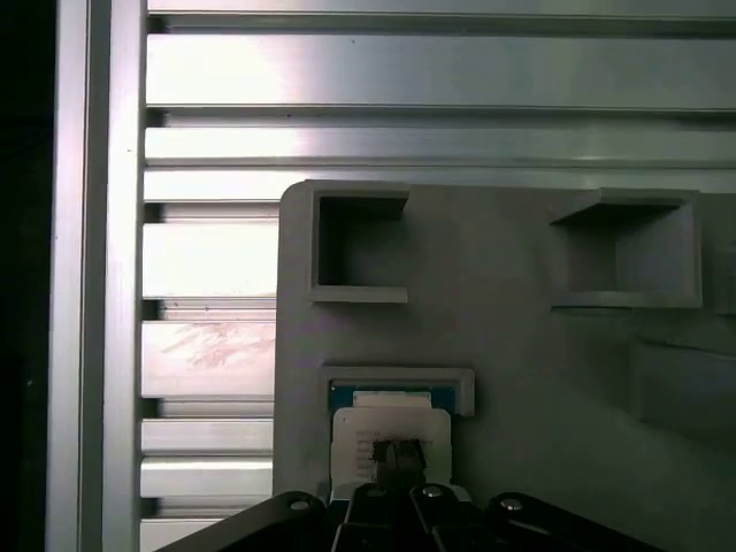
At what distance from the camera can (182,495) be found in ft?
0.599

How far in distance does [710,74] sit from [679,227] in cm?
9.5

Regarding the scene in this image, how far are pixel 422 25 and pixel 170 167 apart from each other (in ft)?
0.398

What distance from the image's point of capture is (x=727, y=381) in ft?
0.445

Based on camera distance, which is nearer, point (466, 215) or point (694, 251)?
point (694, 251)

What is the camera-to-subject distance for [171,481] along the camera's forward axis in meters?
0.182

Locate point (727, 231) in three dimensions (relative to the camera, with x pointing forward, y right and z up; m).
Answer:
(0.184, 0.147, 0.021)

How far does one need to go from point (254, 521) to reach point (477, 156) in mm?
156

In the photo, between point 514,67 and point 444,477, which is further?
point 514,67

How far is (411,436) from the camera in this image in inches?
6.42

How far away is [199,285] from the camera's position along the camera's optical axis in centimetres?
18.6

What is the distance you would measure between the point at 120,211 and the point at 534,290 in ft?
0.560

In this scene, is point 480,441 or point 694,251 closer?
point 694,251

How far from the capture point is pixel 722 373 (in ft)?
0.449

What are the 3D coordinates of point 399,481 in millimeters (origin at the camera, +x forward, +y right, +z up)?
(133, 10, -58)

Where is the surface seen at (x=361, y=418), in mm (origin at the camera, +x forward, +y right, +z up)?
(163, -2, -48)

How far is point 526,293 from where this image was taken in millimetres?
181

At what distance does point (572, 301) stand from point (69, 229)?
0.649 ft

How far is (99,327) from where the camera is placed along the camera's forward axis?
184 mm

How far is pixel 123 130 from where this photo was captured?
18.7 cm

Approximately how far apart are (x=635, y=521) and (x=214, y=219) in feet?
0.685
